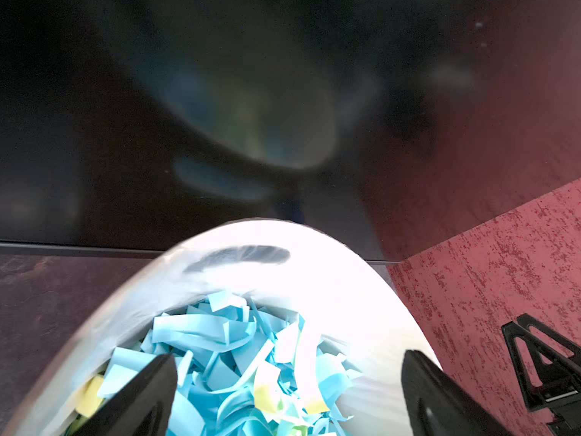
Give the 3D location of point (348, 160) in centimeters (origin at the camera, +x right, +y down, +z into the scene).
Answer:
(4.0, -3.7, 17.6)

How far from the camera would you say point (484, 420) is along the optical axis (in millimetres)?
63

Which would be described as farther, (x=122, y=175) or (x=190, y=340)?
(x=190, y=340)

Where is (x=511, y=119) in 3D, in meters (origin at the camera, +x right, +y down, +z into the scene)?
(0.162, -0.068, 0.189)

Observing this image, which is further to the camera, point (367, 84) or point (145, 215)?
point (145, 215)

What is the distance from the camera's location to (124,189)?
0.142 metres

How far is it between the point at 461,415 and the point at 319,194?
0.159 meters

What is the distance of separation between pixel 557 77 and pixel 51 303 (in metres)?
0.513

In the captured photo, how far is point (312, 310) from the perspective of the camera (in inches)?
10.45

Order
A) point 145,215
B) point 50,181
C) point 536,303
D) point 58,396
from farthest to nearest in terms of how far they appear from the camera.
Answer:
point 536,303 → point 145,215 → point 50,181 → point 58,396

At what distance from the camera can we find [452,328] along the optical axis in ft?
2.380

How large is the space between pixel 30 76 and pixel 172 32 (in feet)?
0.162

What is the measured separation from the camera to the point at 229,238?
0.156m

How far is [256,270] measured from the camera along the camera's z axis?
0.218 metres

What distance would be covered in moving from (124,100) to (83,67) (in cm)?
1.5

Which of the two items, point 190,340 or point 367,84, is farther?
point 190,340

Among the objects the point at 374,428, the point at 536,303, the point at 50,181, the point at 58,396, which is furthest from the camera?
the point at 536,303

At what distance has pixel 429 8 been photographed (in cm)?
10.3

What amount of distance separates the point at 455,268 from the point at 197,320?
0.755 meters

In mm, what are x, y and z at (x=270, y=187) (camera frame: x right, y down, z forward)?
(-14, -20, 181)

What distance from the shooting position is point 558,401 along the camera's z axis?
0.839 feet

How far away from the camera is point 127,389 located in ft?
0.245

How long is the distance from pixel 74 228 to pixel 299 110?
0.501 feet
